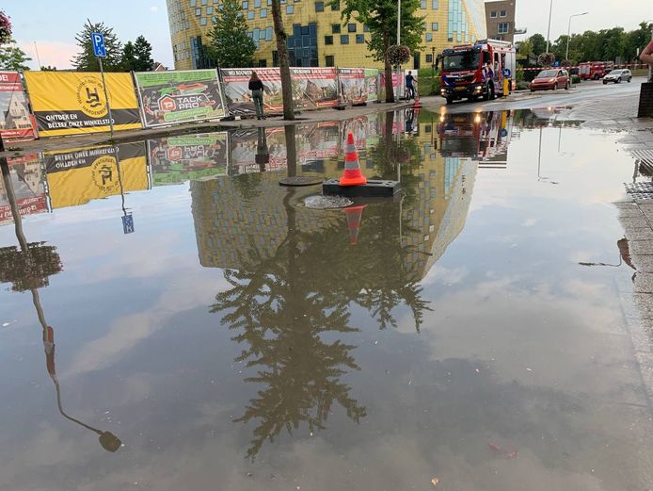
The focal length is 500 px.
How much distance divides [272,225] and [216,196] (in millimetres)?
2328

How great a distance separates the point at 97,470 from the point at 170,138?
1709 centimetres

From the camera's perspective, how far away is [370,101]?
36.3m

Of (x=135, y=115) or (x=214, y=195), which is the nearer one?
(x=214, y=195)

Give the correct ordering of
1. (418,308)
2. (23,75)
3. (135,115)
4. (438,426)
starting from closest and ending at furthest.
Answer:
(438,426), (418,308), (23,75), (135,115)

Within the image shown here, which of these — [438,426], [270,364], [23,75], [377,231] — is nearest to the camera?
[438,426]

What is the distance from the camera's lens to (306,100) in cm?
2892

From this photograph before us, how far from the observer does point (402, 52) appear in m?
32.6

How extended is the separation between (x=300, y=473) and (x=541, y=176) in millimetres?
8169

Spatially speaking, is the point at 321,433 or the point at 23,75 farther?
the point at 23,75

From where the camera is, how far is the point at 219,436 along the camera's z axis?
267cm

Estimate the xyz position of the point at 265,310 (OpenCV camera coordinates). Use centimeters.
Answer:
(-51, 54, 418)

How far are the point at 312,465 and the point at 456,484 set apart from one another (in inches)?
26.9

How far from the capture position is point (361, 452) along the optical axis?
2.51 m

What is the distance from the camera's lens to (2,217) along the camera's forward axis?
7.86m

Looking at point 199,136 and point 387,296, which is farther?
point 199,136

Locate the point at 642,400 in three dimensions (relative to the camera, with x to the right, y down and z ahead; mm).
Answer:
(1773, 867, 2801)

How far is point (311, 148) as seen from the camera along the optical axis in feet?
46.5

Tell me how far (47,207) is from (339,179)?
16.2 ft

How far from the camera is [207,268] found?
5270mm

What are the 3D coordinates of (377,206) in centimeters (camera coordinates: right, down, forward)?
(75, -56, 726)

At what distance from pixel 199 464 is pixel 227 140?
15330 mm

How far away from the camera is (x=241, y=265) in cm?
526
